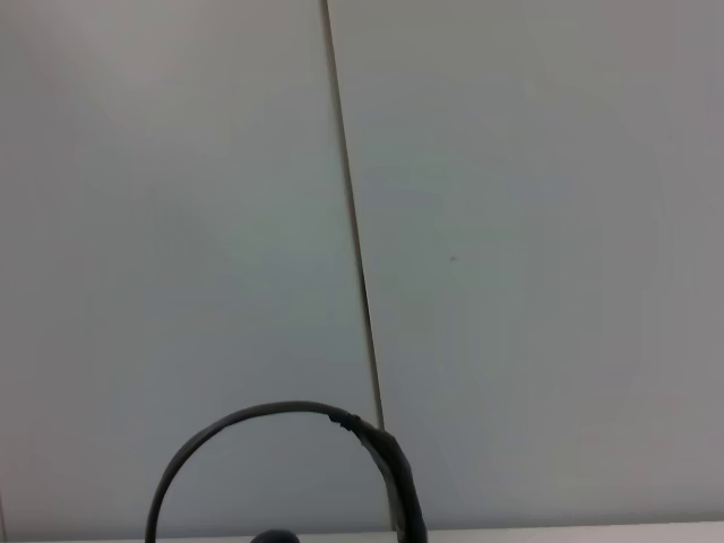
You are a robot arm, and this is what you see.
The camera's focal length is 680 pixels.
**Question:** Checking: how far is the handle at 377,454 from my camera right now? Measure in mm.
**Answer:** Roughly 553 millimetres from the viewpoint.

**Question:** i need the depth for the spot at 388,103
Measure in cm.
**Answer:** The camera is 53.7 centimetres from the spot at 388,103.

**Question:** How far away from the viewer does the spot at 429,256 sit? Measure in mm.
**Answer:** Maybe 534 millimetres.

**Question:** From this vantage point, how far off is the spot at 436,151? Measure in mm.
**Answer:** Estimated at 528 millimetres.

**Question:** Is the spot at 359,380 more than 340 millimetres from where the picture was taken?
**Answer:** Yes

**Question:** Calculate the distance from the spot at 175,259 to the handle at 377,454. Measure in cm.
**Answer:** Best guess: 24.0 centimetres.

